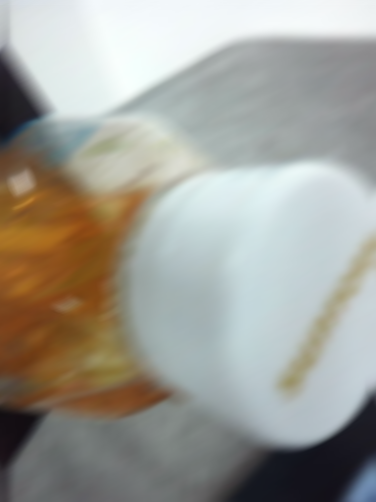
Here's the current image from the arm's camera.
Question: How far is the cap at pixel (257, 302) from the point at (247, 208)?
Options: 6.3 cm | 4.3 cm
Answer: 6.3 cm

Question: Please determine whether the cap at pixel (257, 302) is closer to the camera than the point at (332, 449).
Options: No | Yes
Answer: No

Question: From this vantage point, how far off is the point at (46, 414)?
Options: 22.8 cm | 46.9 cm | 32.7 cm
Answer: 22.8 cm

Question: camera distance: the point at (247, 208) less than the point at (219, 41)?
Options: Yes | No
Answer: Yes

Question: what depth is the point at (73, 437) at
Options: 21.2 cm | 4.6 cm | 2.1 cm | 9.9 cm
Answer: 21.2 cm

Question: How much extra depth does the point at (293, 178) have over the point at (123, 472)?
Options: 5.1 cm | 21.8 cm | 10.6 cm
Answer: 5.1 cm

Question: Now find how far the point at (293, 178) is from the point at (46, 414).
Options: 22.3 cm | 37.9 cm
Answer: 22.3 cm

